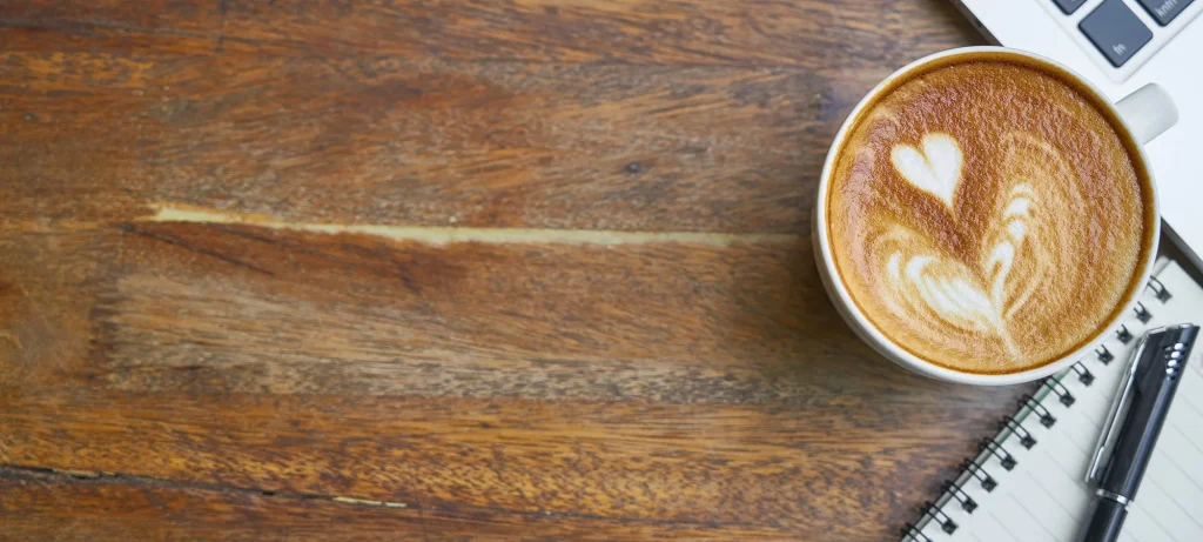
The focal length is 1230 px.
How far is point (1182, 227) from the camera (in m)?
0.341
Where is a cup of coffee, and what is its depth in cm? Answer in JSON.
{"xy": [990, 213], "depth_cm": 32.2}
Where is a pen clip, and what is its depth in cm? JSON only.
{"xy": [1117, 413], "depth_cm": 34.2}
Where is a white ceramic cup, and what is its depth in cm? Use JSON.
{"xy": [1140, 127], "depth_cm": 32.1}
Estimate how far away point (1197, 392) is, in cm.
34.3
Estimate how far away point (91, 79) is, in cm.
36.5
